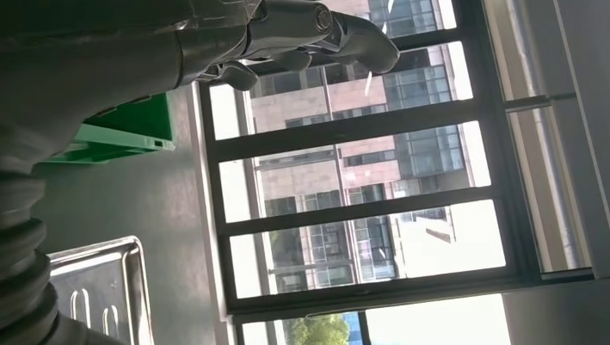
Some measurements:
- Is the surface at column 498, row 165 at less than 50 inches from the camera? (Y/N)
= N
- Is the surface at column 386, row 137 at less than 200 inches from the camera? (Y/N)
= Y
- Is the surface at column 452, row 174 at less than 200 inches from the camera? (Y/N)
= Y
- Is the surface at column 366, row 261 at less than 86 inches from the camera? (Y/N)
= N
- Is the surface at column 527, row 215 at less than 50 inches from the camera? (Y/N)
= N
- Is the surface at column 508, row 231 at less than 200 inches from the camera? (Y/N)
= Y
